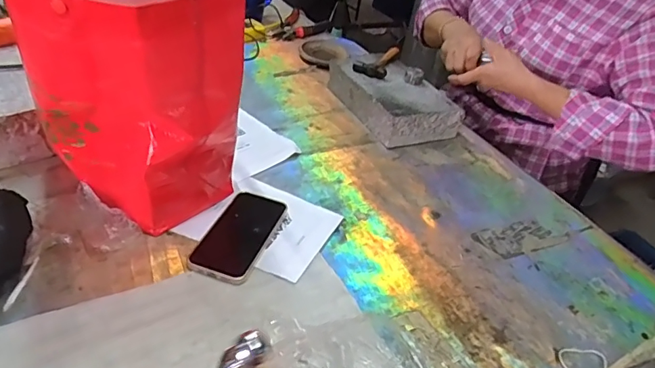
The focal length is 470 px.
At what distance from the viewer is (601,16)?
765 millimetres

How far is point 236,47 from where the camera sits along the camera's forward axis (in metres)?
0.51

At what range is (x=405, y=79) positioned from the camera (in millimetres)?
878

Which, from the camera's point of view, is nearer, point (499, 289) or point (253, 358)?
point (253, 358)

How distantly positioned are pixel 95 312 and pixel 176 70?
0.26 m

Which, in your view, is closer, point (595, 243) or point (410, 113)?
point (595, 243)

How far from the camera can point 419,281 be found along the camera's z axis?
1.883ft

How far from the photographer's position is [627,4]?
73.4 centimetres

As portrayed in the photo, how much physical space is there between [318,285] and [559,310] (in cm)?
29.0

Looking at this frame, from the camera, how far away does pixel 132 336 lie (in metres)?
0.47

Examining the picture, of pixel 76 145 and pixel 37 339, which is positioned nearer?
pixel 37 339

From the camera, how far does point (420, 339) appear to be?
0.51m

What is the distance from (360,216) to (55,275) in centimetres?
37.0

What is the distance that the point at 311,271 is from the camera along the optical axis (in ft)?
1.83

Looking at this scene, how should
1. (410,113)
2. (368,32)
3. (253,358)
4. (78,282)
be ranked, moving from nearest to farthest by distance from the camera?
(253,358)
(78,282)
(410,113)
(368,32)

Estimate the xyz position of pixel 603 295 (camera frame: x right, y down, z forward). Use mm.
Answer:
(344, 140, 592)

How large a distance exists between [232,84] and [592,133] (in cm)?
54.2

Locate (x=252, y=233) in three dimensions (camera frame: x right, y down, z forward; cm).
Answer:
(-9.2, 6.1, 58.6)

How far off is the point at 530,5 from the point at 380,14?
1705 mm

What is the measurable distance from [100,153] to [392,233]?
1.216 feet

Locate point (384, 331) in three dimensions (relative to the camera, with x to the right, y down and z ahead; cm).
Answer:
(6.1, 15.7, 50.7)

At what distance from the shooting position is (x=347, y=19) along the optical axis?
2.34m

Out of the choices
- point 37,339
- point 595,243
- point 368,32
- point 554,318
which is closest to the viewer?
point 37,339
